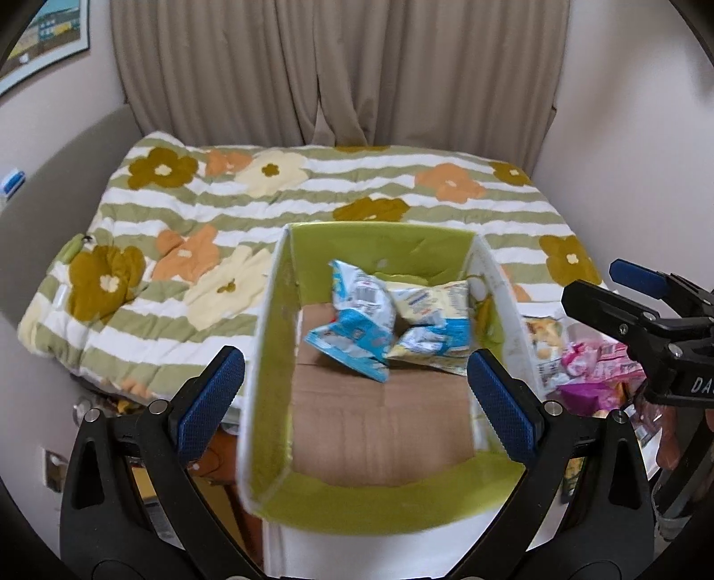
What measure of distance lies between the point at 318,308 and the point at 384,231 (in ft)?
0.447

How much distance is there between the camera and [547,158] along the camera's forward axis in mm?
1071

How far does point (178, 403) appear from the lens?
6.9 centimetres

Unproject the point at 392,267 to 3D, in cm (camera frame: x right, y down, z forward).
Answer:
(4.8, -1.0, 35.7)

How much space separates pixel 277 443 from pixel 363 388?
127mm

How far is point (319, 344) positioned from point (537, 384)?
22.4 cm

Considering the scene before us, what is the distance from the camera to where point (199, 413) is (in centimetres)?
7.1

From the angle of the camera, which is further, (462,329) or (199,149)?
(199,149)

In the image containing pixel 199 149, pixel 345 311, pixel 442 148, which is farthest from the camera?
pixel 442 148

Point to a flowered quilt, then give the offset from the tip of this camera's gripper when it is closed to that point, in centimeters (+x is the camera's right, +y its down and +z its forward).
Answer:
(232, 232), offset (-36.2, -16.1, 62.0)

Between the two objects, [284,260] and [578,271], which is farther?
[578,271]

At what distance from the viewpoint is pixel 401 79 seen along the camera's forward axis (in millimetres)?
974

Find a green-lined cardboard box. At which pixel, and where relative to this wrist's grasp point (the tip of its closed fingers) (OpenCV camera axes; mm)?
[272,339], offset (-77, 26, 115)

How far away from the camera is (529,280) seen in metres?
0.682

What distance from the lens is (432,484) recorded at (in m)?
0.221

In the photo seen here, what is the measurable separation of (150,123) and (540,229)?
1.698 meters

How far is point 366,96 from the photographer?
100.3 cm

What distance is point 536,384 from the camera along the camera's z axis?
0.203m

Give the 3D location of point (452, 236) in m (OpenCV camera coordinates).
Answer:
(0.123, -0.050, 0.332)
